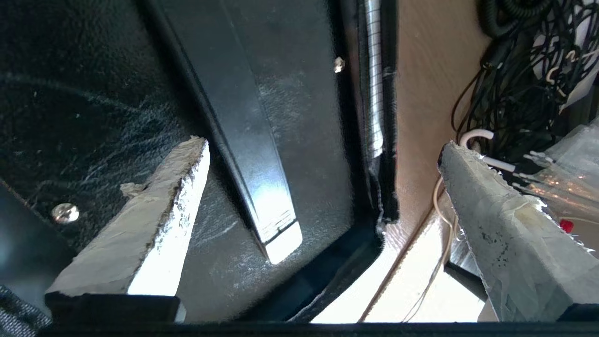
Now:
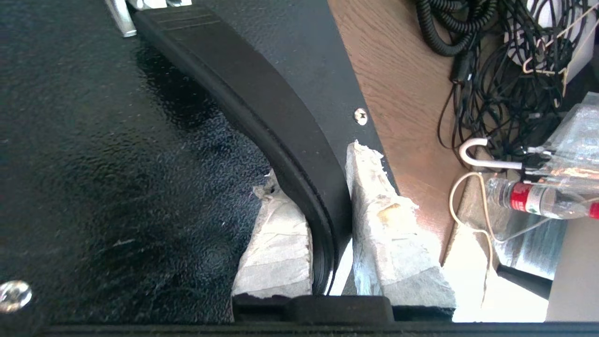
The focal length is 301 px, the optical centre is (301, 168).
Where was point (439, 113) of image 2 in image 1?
[460, 93]
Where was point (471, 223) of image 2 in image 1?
[444, 214]
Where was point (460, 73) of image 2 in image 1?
[494, 57]
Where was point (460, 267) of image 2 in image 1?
[421, 252]
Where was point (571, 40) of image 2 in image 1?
[584, 68]
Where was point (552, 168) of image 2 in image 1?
[547, 176]
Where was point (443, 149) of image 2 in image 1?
[451, 130]
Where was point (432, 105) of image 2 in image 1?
[458, 80]
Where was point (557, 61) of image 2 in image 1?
[570, 81]
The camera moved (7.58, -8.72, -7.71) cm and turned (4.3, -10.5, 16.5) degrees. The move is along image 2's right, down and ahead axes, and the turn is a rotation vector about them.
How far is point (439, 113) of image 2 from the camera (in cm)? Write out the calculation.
In image 1: (460, 93)
Lens distortion: small
Without the rotation = (460, 93) rotated by (-4.3, 10.5, -16.5) degrees = (504, 55)
Parallax in x = 504 − 439 = 65 px
Pixels from centre = 504 − 301 = 203 px
Depth = (focal length × move right − pixels from centre × move ahead) ÷ parallax = (301 × 7.58 − 203 × (-7.71)) ÷ 65 = (2281.58 − (-1565.13)) ÷ 65 = 3846.71 ÷ 65 = 59.2 cm
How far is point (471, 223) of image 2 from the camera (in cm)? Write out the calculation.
In image 1: (444, 214)
Lens distortion: small
Without the rotation = (444, 214) rotated by (-4.3, 10.5, -16.5) degrees = (532, 187)
Parallax in x = 532 − 471 = 61 px
Pixels from centre = 532 − 301 = 231 px
Depth = (focal length × move right − pixels from centre × move ahead) ÷ parallax = (301 × 7.58 − 231 × (-7.71)) ÷ 61 = (2281.58 − (-1781.01)) ÷ 61 = 4062.59 ÷ 61 = 66.6 cm
